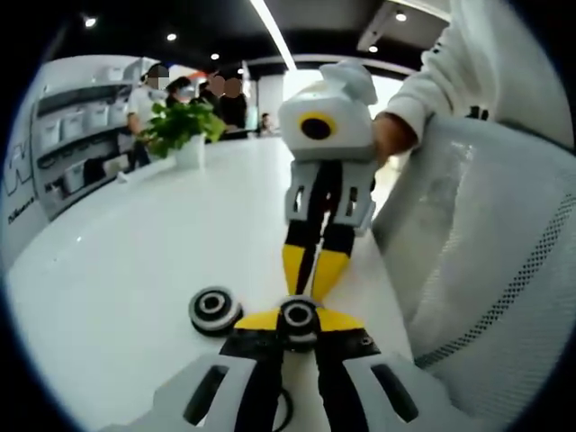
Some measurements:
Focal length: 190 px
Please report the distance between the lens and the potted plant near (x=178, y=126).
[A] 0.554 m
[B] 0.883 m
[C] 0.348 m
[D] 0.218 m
[A]
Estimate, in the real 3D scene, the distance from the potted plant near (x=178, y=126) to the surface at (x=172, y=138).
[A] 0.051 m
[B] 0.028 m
[A]
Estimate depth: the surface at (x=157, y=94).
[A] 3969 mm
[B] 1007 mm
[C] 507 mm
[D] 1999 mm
[B]
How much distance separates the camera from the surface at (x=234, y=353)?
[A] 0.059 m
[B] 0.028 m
[A]
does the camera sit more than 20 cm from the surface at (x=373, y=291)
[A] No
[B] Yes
[A]
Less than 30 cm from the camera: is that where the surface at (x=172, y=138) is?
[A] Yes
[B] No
[B]
